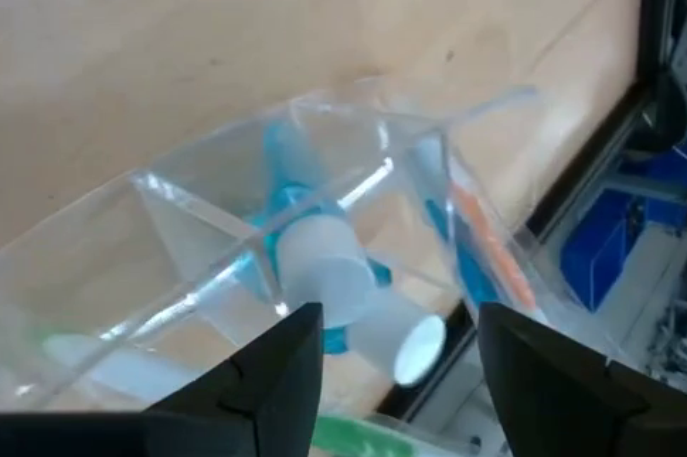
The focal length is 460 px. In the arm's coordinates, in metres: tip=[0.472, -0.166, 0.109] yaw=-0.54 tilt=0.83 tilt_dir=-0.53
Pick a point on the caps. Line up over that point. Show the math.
Caps: at (325, 273)
Spot straight below the gripper: (362, 302)
Offset right in the picture ≈ -0.007 m
Offset up in the picture ≈ 0.008 m
Picture right, in the arm's axes = (cos(yaw), sin(yaw)) = (cos(-0.54), sin(-0.54)) = (0.858, -0.514)
Picture up, in the arm's axes = (-sin(yaw), cos(yaw)) = (0.514, 0.858)
Move = offset right × picture right + offset up × picture up = -0.007 × (0.858, -0.514) + 0.008 × (0.514, 0.858) = (-0.002, 0.010) m
New position = tip + move = (0.472, -0.166) + (-0.002, 0.010) = (0.470, -0.156) m
Length of the move = √((-0.002)² + 0.010²) = 0.010 m
Lined up before moving (within 0.02 m)? 0.010 < 0.02, so yes
